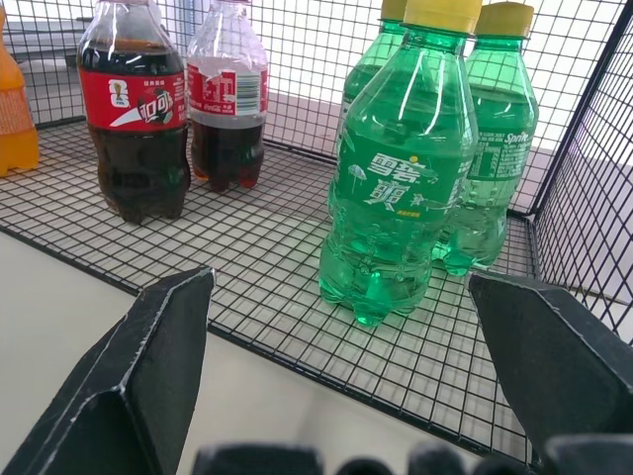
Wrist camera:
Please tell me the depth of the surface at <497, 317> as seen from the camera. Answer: 90 millimetres
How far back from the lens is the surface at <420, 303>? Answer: 257 millimetres
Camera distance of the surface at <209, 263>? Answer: 264 millimetres
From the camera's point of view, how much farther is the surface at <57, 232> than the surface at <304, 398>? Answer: 86 millimetres
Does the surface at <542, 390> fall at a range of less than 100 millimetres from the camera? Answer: yes
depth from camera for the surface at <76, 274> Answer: 235 millimetres
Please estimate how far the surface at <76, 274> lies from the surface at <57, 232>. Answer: 55 millimetres
